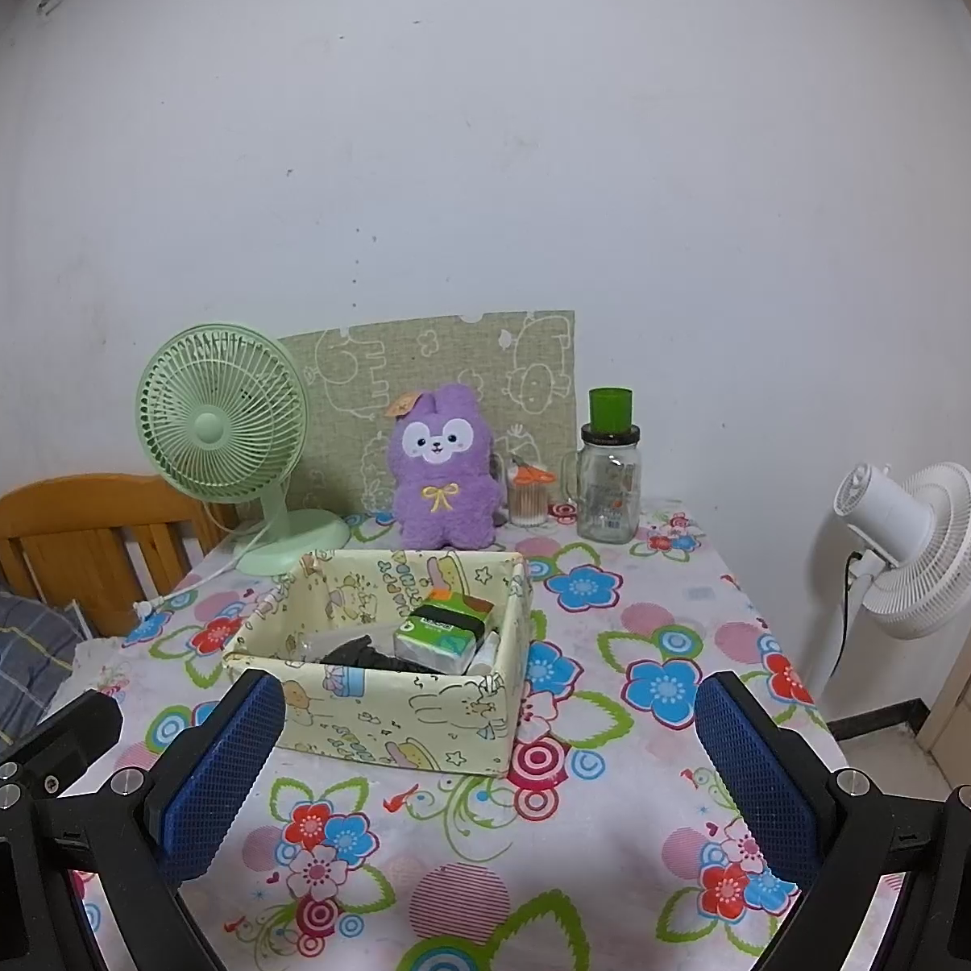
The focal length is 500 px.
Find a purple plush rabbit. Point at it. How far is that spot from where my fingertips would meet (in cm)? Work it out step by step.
Where the fingertips would meet: pixel (492, 670), depth ≈ 12.9 cm
Purple plush rabbit: pixel (441, 445), depth ≈ 61.2 cm
Ahead = object depth - fingertip depth = 61.2 - 12.9 = 48.3 cm
Right of the fingertips ≈ -6.0 cm
Down from the fingertips ≈ -14.7 cm
Total distance = sqrt(ahead^2 + right^2 + down^2) = sqrt(48.3^2 + (-6.0)^2 + (-14.7)^2) = 50.8 cm
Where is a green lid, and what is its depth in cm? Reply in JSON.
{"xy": [611, 404], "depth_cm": 54.5}
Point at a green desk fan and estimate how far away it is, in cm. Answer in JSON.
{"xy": [221, 419], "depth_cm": 46.5}
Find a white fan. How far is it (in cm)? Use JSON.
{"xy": [910, 521], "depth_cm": 51.9}
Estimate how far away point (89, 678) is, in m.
0.523
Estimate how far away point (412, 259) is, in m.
0.593
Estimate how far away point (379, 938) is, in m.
0.205
